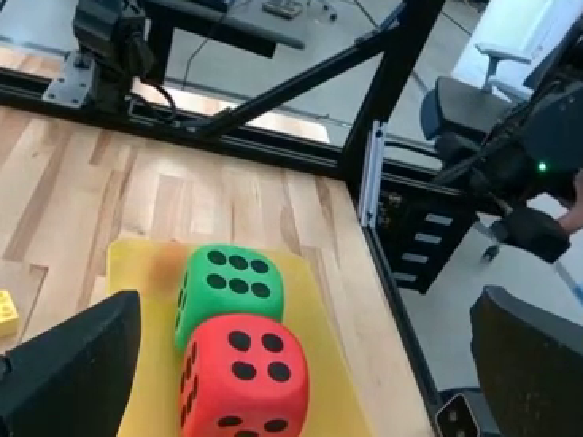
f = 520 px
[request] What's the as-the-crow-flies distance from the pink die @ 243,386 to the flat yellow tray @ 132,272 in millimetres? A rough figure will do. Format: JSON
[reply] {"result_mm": 180}
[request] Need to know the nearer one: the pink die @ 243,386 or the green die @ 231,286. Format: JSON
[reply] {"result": "pink die"}
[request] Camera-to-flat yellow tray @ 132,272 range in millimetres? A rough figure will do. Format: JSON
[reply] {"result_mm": 463}
